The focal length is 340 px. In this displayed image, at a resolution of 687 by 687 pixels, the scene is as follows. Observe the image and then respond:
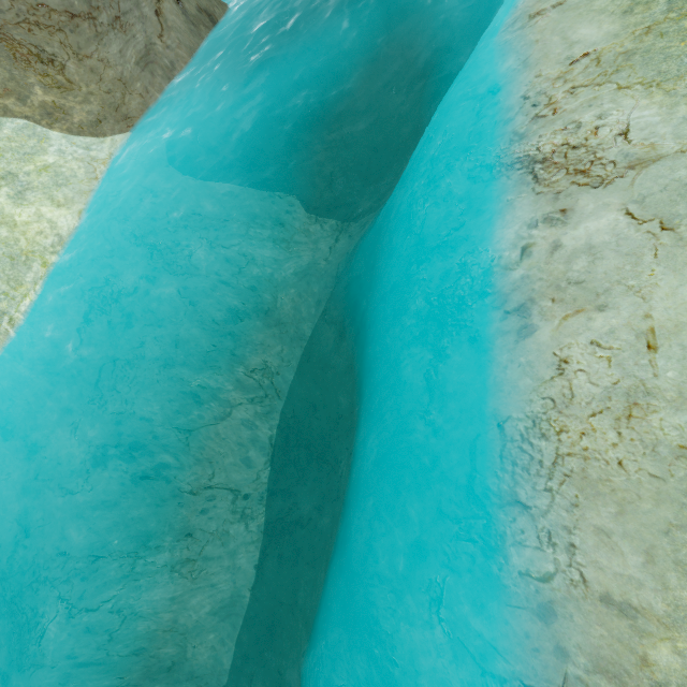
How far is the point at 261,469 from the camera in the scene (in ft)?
39.6

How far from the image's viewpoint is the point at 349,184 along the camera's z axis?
14.2 meters

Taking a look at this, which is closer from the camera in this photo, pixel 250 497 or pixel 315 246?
pixel 250 497

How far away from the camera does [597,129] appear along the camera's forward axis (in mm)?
4594

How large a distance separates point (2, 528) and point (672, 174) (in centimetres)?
1625

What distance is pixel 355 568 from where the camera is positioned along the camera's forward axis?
18.4 feet

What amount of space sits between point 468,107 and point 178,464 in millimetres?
11939

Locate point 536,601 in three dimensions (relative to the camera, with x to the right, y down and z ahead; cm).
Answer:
(189, 254, 338)

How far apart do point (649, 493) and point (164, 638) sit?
12.4m

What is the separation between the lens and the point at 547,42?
562 cm

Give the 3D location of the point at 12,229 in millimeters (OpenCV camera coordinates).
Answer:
(-10499, -3625, 10891)

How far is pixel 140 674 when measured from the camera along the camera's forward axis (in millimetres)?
9406

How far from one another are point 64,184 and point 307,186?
8.26 m

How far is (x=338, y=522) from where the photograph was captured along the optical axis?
28.5ft

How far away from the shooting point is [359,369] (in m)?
9.48

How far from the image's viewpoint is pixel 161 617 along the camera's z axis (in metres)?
9.67

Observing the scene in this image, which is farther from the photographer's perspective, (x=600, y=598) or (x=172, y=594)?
(x=172, y=594)

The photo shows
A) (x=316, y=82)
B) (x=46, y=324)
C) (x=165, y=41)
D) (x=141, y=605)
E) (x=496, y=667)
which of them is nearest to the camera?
(x=496, y=667)

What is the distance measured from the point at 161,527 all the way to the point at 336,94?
17.6m

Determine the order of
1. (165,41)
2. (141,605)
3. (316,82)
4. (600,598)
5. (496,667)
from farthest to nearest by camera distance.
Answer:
(316,82)
(165,41)
(141,605)
(496,667)
(600,598)

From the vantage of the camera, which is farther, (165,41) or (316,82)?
(316,82)

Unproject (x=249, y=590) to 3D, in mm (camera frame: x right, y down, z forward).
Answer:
(-2850, 7507, 10422)

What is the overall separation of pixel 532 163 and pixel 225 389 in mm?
10282
